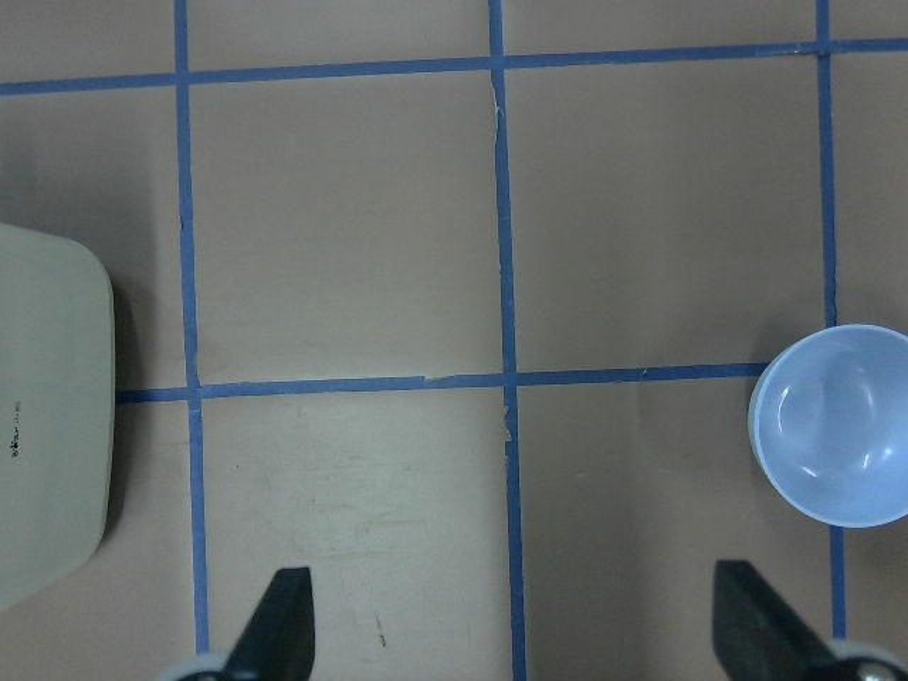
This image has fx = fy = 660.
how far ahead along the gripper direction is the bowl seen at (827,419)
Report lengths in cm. 32.7
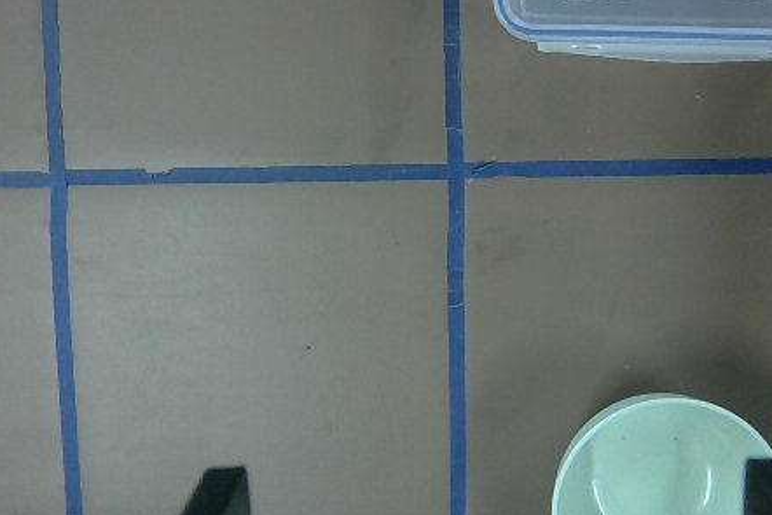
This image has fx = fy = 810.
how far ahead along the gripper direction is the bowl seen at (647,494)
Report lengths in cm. 32.9
